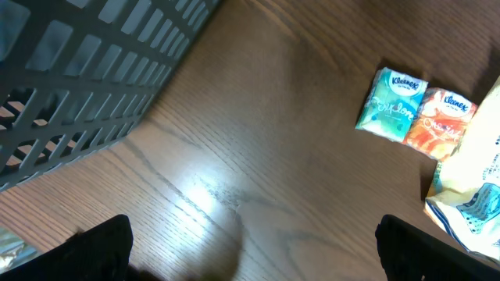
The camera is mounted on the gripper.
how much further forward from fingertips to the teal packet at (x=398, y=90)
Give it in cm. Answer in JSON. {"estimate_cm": 20.8}
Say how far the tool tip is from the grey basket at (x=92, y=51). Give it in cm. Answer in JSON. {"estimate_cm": 14.1}
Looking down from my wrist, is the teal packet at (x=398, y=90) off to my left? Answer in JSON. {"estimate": false}
